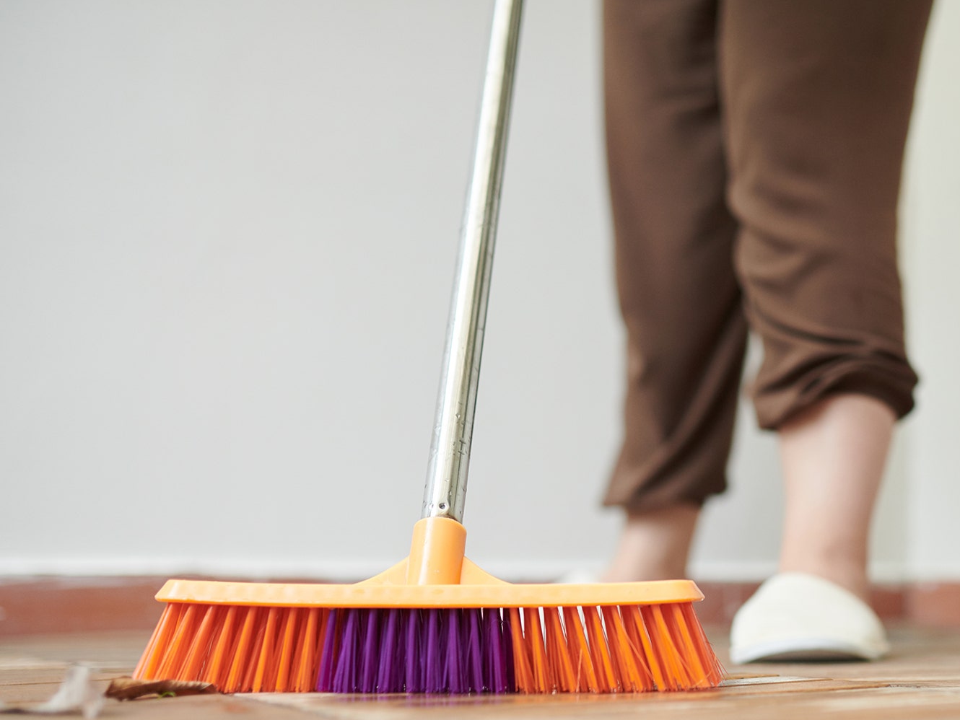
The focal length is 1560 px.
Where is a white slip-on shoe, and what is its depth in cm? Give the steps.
Location: (805, 622)
Opposite edges: (733, 622), (883, 627)
Size in the image = sqrt((883 - 733)**2 + (627 - 622)**2) = 150 px
True size ~ 11.0 cm
Distance = focal length * true size / size in the image = 1560 * 11.0 / 150 = 114.4 cm
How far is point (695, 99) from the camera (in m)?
1.484
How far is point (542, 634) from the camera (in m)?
0.914
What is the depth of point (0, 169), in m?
1.690
